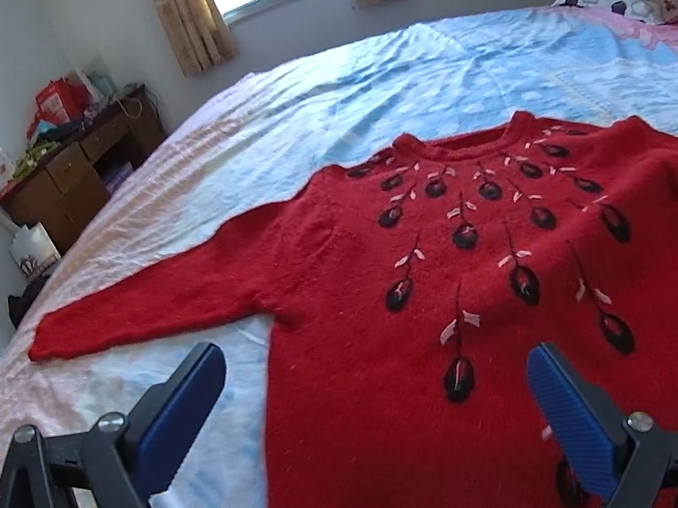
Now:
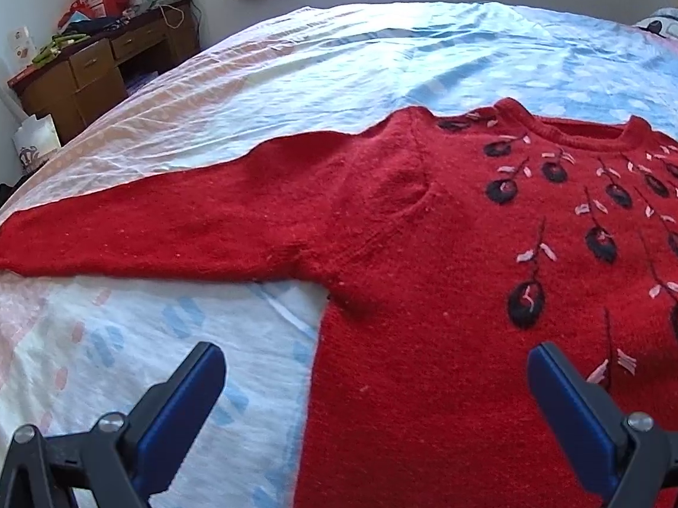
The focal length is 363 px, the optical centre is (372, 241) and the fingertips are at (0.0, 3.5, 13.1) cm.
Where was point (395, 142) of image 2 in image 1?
[313, 201]
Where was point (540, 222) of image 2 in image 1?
[416, 233]
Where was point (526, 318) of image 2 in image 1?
[397, 304]
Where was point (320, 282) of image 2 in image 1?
[268, 312]
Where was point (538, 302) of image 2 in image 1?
[406, 292]
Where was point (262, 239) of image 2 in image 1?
[231, 293]
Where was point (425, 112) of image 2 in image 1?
[336, 168]
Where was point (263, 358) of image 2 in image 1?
[241, 366]
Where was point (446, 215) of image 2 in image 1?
[345, 247]
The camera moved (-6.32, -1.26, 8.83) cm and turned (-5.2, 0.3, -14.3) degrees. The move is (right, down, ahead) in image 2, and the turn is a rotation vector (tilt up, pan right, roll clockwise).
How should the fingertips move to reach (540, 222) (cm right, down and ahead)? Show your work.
In image 1: (416, 233)
Lens distortion: too large to triangulate
Depth ≈ 19.9 cm
Right of the camera ≈ 10.0 cm
Down from the camera ≈ -1.1 cm
From the fingertips = (right, down, depth) − fingertips = (10.0, -1.1, 19.9) − (0.0, 3.5, 13.1) = (10.0, -4.6, 6.8) cm
Between the fingers? no
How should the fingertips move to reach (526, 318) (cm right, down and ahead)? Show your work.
In image 1: (397, 304)
Lens distortion: too large to triangulate
Depth ≈ 15.2 cm
Right of the camera ≈ 7.0 cm
Down from the camera ≈ 3.5 cm
From the fingertips = (right, down, depth) − fingertips = (7.0, 3.5, 15.2) − (0.0, 3.5, 13.1) = (7.0, 0.0, 2.1) cm
Between the fingers? no
